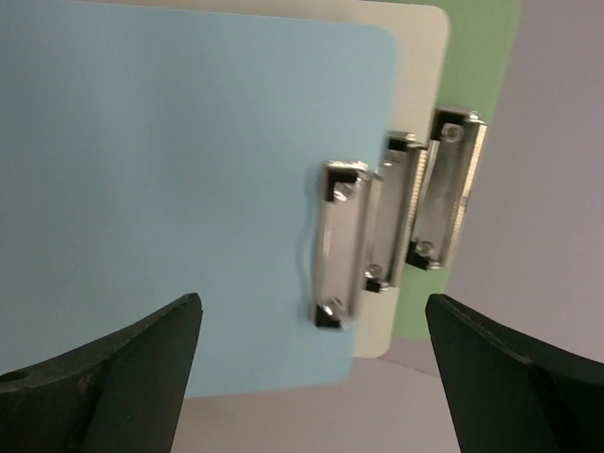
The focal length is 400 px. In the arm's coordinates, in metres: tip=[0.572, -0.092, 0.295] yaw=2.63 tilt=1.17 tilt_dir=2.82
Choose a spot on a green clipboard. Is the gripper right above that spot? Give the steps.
Green clipboard: at (484, 24)
Spot straight below the gripper: (110, 242)
Gap right in the image ≈ 0.137 m
Gap up in the image ≈ 0.075 m
Image right, in the arm's axes = (cos(yaw), sin(yaw)) = (cos(2.63), sin(2.63)) = (-0.872, 0.490)
Image up, in the arm's axes = (-sin(yaw), cos(yaw)) = (-0.490, -0.872)
Move = gap right · image right + gap up · image up = 0.137 · (-0.872, 0.490) + 0.075 · (-0.490, -0.872) = (-0.156, 0.002) m
Goal = tip + move = (0.572, -0.092) + (-0.156, 0.002) = (0.416, -0.090) m
Length of the move = √((-0.156)² + 0.002²) = 0.156 m
Lined up (within 0.02 m)? 0.156 ≥ 0.02, so no
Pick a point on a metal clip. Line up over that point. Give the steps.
Metal clip: at (459, 130)
Spot straight below the gripper: (110, 242)
Gap right in the image ≈ 0.127 m
Gap up in the image ≈ 0.024 m
Image right, in the arm's axes = (cos(yaw), sin(yaw)) = (cos(2.63), sin(2.63)) = (-0.872, 0.490)
Image up, in the arm's axes = (-sin(yaw), cos(yaw)) = (-0.490, -0.872)
Move = gap right · image right + gap up · image up = 0.127 · (-0.872, 0.490) + 0.024 · (-0.490, -0.872) = (-0.123, 0.041) m
Goal = tip + move = (0.572, -0.092) + (-0.123, 0.041) = (0.449, -0.051) m
Length of the move = √((-0.123)² + 0.041²) = 0.130 m
Lined up before moving (within 0.02 m)? 0.130 ≥ 0.02, so no
